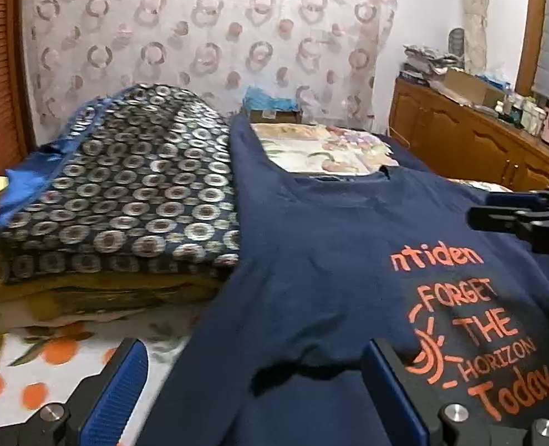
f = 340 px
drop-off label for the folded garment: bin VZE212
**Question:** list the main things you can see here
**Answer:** A navy garment with orange lettering, a stack of patterned fabric, a wooden cabinet with clutter on top, a patterned backdrop and parts of the gripper.

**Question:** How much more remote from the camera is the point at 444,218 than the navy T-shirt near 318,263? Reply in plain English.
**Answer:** 0.091 meters, approximately.

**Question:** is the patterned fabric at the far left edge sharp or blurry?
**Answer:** blurry

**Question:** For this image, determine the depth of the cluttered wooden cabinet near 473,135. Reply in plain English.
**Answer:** That's 1.486 meters.

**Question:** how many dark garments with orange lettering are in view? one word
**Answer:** One

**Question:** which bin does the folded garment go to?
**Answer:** bin VZE212

